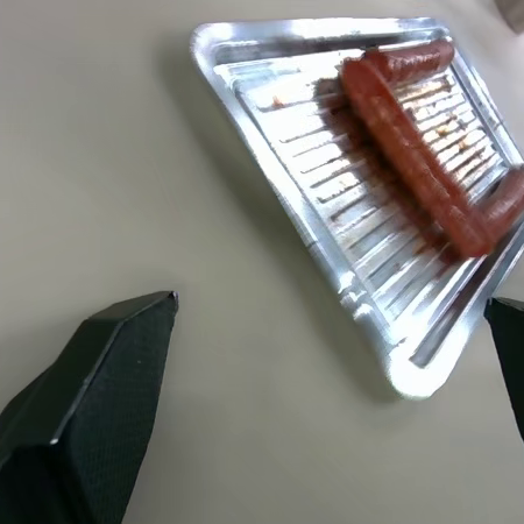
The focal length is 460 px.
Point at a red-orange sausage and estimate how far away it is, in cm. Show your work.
Position in the image: (505, 204)
Opposite edges: (496, 190), (523, 211)
Apparent size = √((523 − 496)² + (211 − 190)²) = 34 px
True size ≈ 1.7 cm
Depth = focal length × true size ÷ apparent size = 460 × 1.7 ÷ 34 = 23.0 cm
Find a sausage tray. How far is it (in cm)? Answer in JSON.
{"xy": [418, 303], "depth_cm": 17.5}
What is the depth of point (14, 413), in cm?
6.0
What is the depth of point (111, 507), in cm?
6.8
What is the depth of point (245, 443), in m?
0.11
